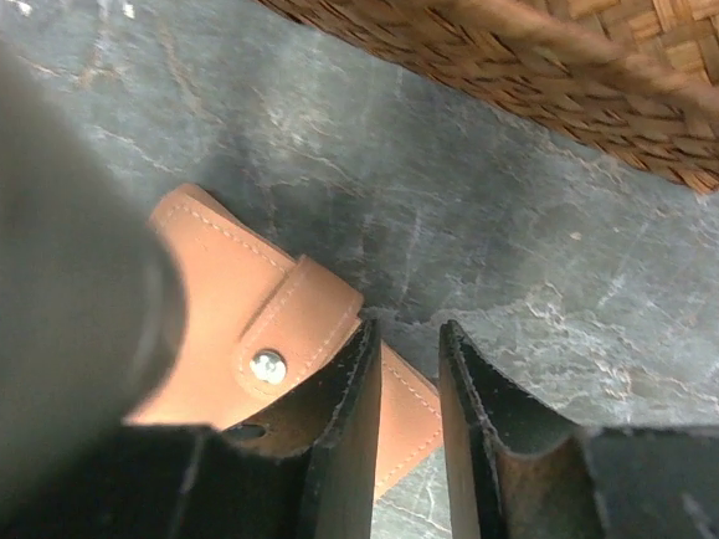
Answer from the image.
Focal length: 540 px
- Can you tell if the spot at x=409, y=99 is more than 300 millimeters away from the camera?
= No
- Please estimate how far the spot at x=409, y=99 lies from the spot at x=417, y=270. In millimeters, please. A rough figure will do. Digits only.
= 50
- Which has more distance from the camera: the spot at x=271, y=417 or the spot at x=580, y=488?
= spot at x=271, y=417
